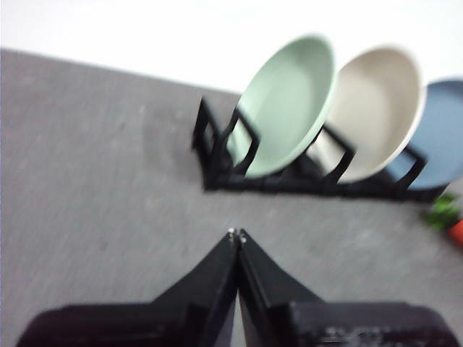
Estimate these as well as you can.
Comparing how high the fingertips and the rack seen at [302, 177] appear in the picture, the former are lower.
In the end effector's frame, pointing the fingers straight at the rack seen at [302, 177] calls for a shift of 0.101 m right and 0.110 m down.
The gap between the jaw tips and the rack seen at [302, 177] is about 0.386 m.
